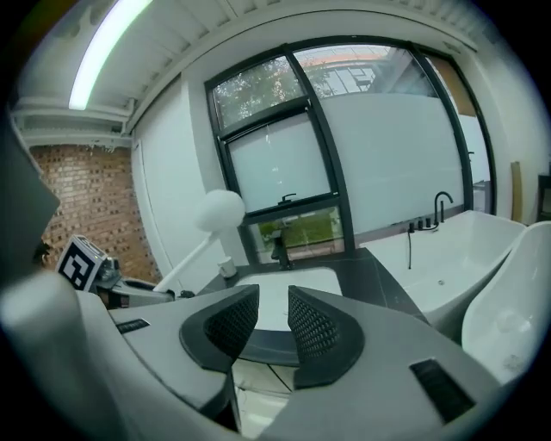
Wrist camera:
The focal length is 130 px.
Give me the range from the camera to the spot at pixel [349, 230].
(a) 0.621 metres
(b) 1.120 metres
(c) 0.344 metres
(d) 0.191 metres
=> b
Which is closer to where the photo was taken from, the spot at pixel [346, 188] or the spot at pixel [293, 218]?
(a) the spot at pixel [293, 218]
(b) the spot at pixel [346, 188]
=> b
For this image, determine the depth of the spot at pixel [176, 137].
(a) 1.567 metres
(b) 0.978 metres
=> b
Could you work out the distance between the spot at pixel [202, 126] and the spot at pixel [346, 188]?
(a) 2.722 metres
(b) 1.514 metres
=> b
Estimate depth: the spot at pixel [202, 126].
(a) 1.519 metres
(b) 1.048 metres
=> b
